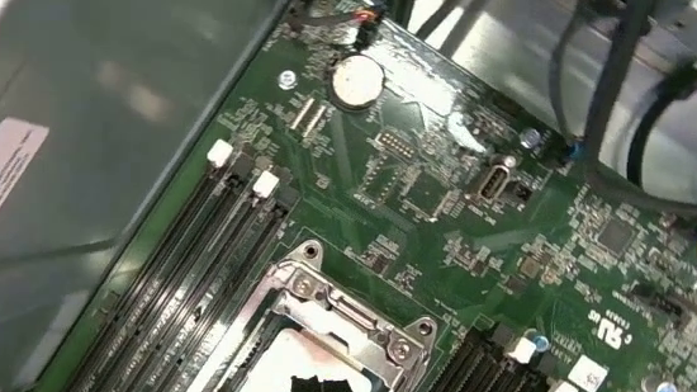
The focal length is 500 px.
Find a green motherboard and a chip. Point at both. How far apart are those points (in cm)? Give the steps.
Green motherboard: pixel (451, 209), depth: about 20.5 cm
Chip: pixel (617, 234), depth: about 20.5 cm
Difference in the image plane: about 7.0 cm
Depth difference = 20.5 - 20.5 = 0.0 cm
Distance = sqrt(difference in the image plane^2 + depth difference^2) = sqrt(7.0^2 + 0.0^2) = 7.0 cm
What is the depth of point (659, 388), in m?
0.197
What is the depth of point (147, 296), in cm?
20.4
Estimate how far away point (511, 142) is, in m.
0.205
